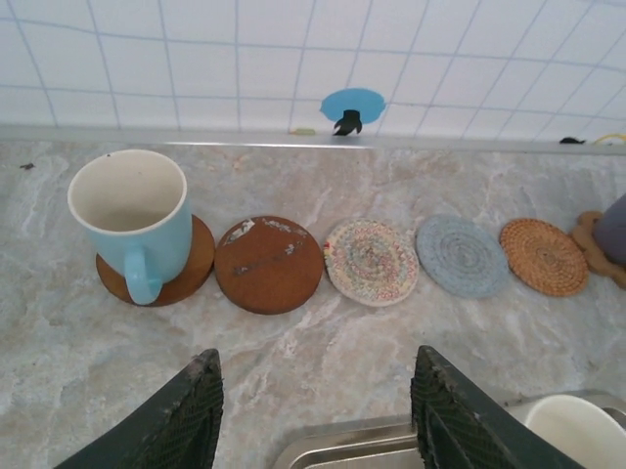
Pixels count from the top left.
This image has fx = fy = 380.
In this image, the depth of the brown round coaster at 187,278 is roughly 14 inches.
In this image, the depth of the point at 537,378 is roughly 15 inches.
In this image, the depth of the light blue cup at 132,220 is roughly 14 inches.
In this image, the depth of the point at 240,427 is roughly 12 inches.
